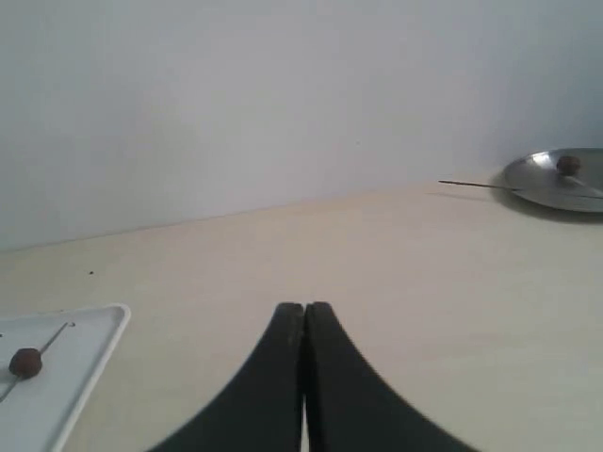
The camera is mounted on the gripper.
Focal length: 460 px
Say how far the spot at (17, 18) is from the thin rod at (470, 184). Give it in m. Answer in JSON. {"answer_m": 0.624}
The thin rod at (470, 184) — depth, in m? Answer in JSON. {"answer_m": 0.672}
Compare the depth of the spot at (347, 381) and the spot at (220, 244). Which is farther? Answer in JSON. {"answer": "spot at (220, 244)"}
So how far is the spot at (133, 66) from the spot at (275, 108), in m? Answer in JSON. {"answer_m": 0.187}
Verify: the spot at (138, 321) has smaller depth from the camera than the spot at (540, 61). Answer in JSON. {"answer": true}
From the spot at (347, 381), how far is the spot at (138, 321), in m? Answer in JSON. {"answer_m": 0.464}
